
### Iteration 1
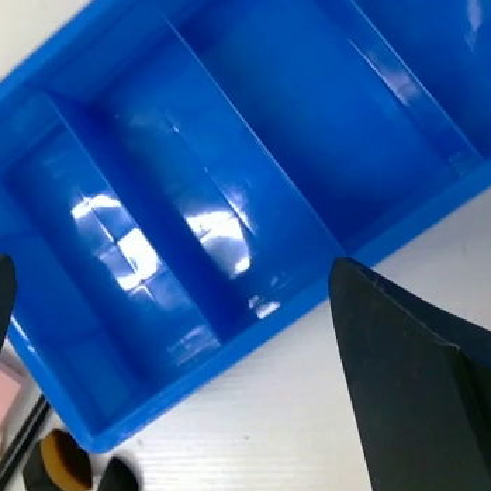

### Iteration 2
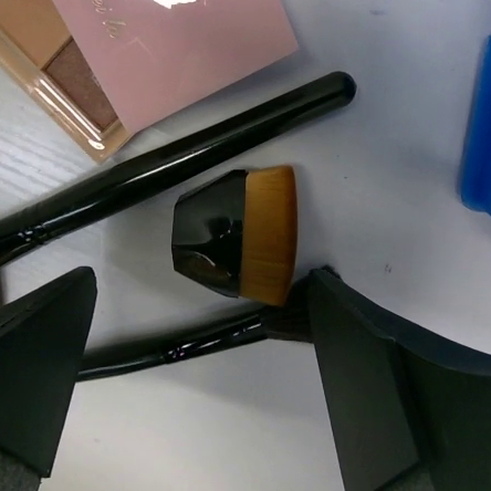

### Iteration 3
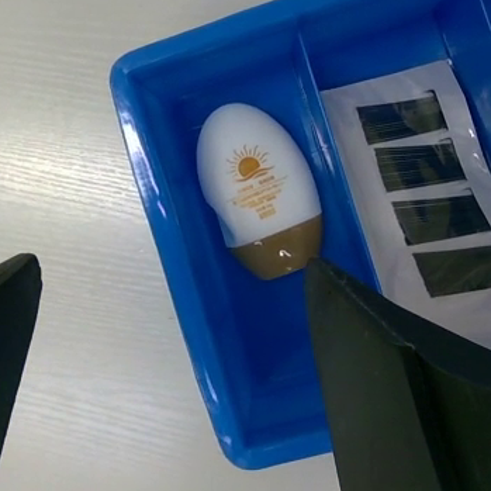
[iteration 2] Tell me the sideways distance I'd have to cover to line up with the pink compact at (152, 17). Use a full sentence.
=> Relative to the jaws, the side-to-side position of the pink compact at (152, 17) is 1.1 cm to the left.
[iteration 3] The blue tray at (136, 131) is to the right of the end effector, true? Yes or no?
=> No.
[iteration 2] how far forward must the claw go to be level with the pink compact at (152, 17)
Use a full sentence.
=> Along the tool axis, the pink compact at (152, 17) sits beyond the tool tip by 2.9 cm.
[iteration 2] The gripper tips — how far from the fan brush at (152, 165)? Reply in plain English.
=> Straight-line range from the fingertips to the fan brush at (152, 165): 4.1 cm.
